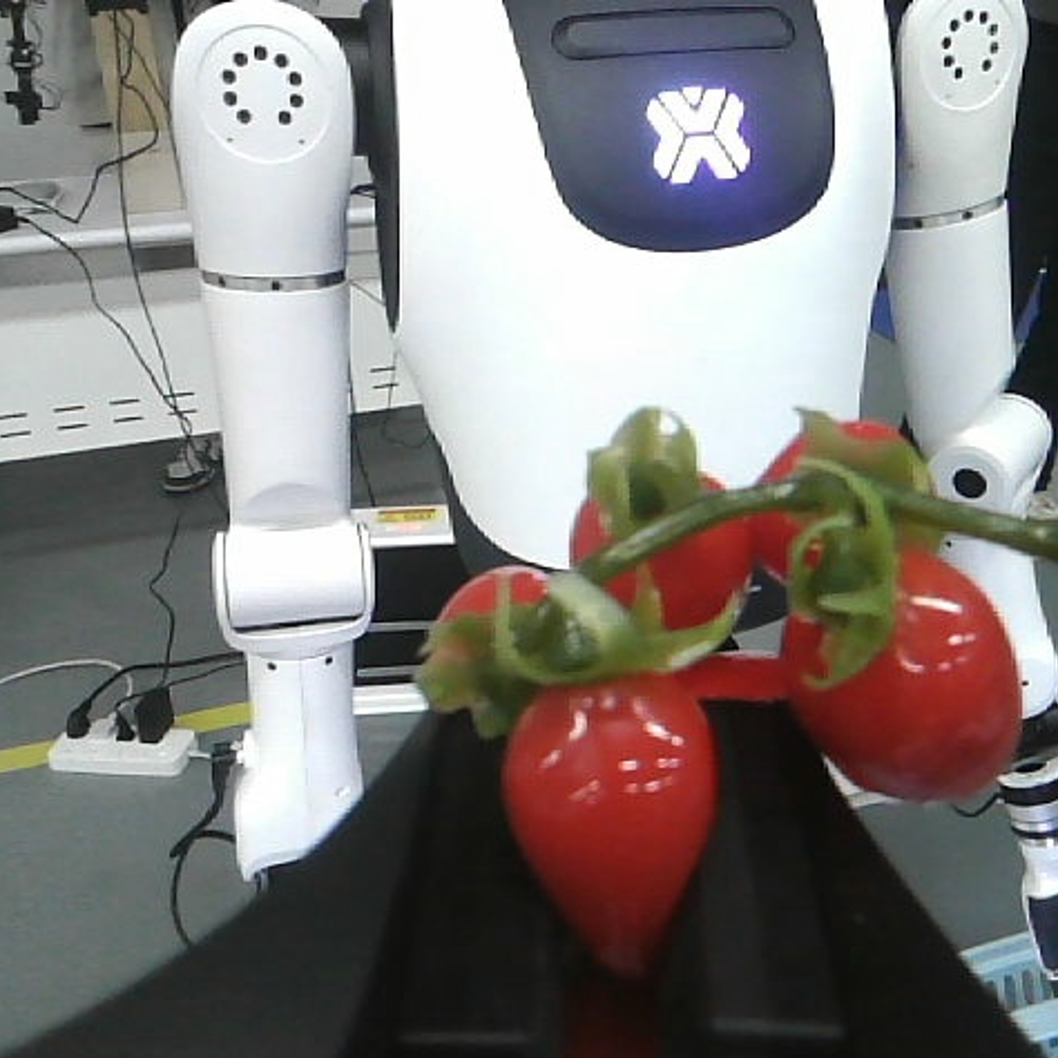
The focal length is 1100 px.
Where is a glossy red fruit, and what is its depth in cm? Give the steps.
Pixel: (608, 764)
Opposite edges: (609, 681), (609, 969)
Size in pixels = 969 - 681 = 288 px
True size ≈ 2.4 cm
Distance from the camera = focal length · true size / size in pixels = 1100 · 2.4 / 288 = 9.2 cm
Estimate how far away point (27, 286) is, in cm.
210.2
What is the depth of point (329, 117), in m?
0.61
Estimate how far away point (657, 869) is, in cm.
8.7
